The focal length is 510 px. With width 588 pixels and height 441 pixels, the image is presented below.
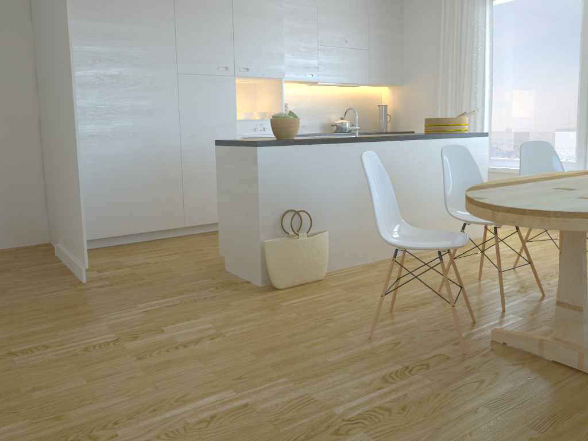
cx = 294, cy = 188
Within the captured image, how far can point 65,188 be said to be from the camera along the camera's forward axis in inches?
150

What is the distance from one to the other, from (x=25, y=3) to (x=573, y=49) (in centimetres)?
514

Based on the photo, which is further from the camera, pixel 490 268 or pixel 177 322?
pixel 490 268

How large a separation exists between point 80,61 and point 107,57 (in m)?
0.22

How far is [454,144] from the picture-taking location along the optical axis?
3.22m

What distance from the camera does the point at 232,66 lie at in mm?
5036

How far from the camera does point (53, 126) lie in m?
4.00

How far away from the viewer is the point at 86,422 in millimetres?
1807

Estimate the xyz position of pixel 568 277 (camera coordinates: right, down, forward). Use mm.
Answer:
(1151, 374, 2134)

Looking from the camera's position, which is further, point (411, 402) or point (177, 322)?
point (177, 322)

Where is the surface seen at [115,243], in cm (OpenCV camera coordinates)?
(-162, 50, 462)

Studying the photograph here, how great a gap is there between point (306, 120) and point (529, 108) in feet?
8.27

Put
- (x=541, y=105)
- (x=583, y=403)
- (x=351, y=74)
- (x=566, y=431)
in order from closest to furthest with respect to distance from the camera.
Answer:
(x=566, y=431), (x=583, y=403), (x=541, y=105), (x=351, y=74)

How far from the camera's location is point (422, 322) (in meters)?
2.66

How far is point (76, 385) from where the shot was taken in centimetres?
208

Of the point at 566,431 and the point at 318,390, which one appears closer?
the point at 566,431

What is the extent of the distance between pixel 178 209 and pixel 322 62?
8.01 ft

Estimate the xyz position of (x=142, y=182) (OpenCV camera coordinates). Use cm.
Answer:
(-138, -5, 462)

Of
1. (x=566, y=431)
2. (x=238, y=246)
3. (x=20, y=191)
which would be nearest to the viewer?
(x=566, y=431)

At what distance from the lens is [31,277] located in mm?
3640

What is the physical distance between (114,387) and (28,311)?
1219 mm

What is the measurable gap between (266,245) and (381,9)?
429cm

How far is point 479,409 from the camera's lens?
1.84 meters
